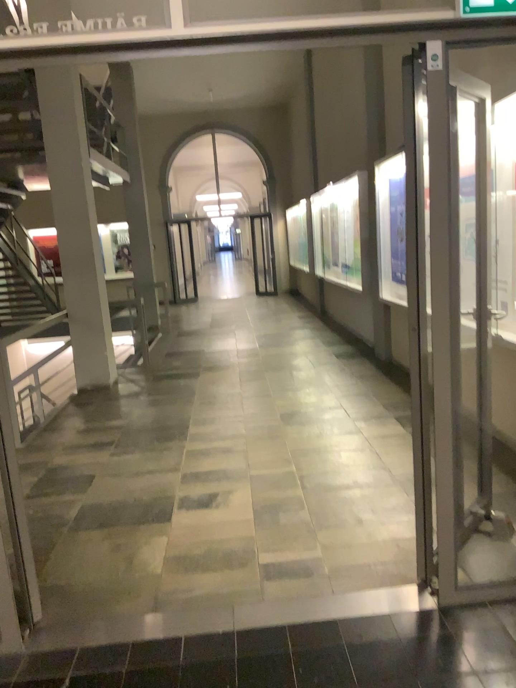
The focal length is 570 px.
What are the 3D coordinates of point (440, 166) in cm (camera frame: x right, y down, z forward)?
(65, -60, 201)

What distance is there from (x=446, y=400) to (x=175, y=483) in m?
2.00

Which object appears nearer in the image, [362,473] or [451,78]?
[451,78]

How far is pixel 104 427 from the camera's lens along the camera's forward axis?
185 inches

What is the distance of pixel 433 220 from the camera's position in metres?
2.07

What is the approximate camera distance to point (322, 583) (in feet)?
8.10

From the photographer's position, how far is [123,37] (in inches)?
73.3

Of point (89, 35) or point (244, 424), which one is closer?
point (89, 35)

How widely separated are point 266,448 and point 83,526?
1.39 metres

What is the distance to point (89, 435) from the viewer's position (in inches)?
180

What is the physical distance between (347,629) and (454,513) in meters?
0.61

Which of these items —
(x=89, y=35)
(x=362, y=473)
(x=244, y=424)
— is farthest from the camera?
(x=244, y=424)

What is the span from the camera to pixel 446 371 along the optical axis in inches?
86.9

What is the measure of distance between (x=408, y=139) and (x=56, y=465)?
3.23 metres

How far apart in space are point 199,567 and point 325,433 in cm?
183

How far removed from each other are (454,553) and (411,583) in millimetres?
286

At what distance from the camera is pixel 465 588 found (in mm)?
2303

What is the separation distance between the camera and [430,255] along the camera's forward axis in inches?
83.6

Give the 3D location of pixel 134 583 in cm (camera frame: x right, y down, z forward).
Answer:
(-55, 111, 257)

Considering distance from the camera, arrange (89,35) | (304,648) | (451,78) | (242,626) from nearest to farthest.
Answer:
(89,35)
(304,648)
(242,626)
(451,78)

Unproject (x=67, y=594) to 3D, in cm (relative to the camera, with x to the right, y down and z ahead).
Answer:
(-84, 114, 253)

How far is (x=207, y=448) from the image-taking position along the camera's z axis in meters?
4.14

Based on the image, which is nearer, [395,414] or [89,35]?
[89,35]
